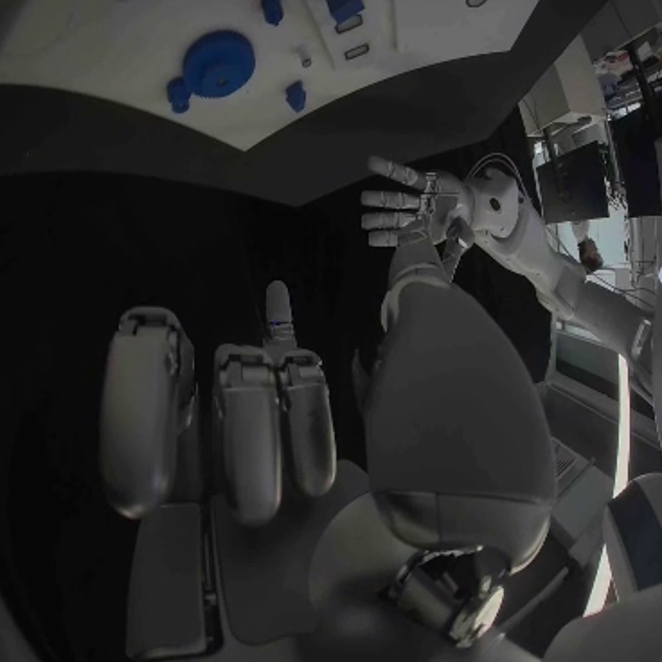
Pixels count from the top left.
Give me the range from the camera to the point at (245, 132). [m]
The point at (245, 132) is at a depth of 0.264 metres.
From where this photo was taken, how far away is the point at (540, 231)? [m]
The camera is separated from the point at (540, 231) by 0.351 metres.
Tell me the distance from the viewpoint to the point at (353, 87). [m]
The estimated depth of the point at (353, 87) from the camera is 0.241 metres.
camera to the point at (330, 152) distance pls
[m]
In camera coordinates, the point at (330, 152) has a depth of 0.418 metres.
